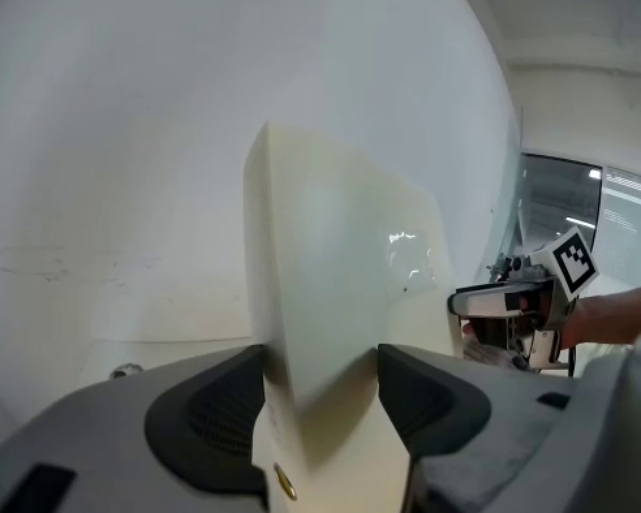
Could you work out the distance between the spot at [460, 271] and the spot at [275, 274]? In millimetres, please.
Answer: Looks like 1339 millimetres.
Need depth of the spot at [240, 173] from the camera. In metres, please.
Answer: Roughly 0.315 metres.
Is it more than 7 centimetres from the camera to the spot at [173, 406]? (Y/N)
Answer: N.
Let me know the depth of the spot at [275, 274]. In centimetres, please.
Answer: The spot at [275, 274] sits about 9.0 centimetres away.
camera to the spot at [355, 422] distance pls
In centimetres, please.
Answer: I'd say 9.3 centimetres.
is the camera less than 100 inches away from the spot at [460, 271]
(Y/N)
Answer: Y.
